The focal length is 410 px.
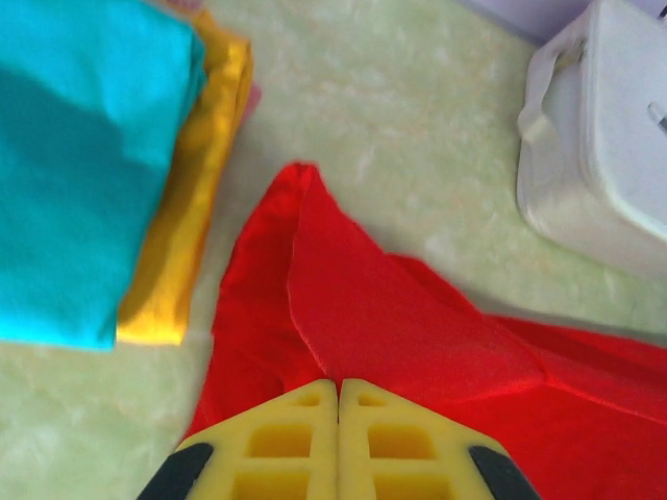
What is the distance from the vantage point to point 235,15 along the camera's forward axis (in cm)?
36.3

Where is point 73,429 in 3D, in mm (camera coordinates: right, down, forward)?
(-160, 111, 249)

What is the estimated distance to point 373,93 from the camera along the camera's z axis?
39.8 centimetres

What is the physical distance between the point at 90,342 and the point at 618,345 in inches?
17.72

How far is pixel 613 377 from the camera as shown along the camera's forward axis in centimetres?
36.5

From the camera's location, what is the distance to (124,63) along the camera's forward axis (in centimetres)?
21.3

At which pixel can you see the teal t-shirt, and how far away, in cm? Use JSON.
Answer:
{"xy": [73, 156], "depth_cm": 20.8}

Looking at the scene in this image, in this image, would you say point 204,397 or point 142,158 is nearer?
point 142,158

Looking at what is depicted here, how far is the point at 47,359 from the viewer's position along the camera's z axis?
253 mm

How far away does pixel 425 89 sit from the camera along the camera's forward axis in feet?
1.392

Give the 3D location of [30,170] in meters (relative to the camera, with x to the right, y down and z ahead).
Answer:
(-0.148, -0.039, 0.199)

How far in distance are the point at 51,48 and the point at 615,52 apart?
0.475m

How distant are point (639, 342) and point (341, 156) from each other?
13.86 inches

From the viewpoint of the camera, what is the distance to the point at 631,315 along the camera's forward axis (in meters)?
0.452

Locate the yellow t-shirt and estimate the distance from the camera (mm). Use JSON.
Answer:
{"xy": [198, 178], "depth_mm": 256}

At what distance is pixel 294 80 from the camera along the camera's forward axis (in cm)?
36.9

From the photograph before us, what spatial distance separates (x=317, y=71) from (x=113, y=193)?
0.778 feet

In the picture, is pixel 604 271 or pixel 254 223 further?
pixel 604 271

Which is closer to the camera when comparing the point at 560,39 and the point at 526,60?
the point at 560,39
